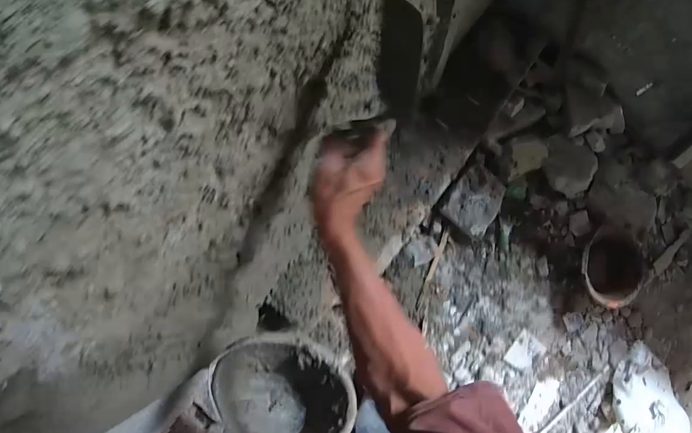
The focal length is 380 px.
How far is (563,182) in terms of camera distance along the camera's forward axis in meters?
1.145

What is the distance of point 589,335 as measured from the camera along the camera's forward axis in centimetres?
114.2

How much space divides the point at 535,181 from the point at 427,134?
454 mm

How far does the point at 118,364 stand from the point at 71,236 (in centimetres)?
27.4

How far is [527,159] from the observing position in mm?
1126

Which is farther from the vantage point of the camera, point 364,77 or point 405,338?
point 364,77

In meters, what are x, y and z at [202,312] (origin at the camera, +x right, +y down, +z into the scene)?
(-0.223, 0.146, 0.536)

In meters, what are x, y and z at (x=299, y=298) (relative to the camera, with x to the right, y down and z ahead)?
(-0.133, 0.235, 1.056)

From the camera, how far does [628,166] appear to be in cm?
106.1

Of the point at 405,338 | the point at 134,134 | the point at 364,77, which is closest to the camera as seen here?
the point at 134,134

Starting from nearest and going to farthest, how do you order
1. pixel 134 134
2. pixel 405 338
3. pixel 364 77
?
pixel 134 134, pixel 405 338, pixel 364 77

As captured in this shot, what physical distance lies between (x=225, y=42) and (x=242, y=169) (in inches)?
6.74

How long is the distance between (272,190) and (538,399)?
125.8cm

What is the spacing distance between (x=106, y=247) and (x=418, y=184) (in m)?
0.929

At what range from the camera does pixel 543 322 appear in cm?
117.4

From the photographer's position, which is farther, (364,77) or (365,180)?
(364,77)

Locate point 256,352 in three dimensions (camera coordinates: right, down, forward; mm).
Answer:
(-172, 261, 675)

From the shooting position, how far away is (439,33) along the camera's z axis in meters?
0.692

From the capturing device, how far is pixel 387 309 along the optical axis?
1.271 ft

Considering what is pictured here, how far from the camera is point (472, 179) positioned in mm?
1145

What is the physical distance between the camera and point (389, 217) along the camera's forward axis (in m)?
1.063

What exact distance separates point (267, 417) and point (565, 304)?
1080mm

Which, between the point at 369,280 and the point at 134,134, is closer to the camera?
the point at 134,134
